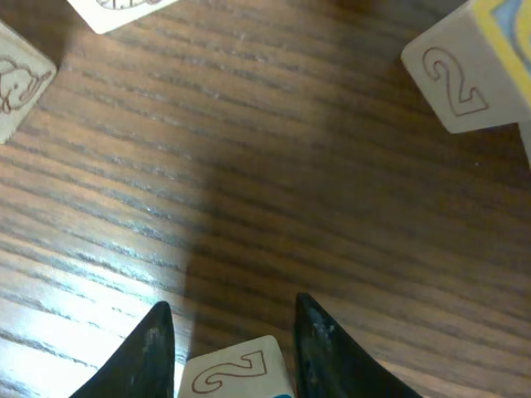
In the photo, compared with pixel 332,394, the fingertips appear higher.
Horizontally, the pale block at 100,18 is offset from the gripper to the left.
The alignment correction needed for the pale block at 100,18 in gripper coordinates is 1.3 in to the left and 3.0 in up.
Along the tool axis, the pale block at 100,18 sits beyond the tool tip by 1.4 in.
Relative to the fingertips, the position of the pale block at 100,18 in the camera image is higher.
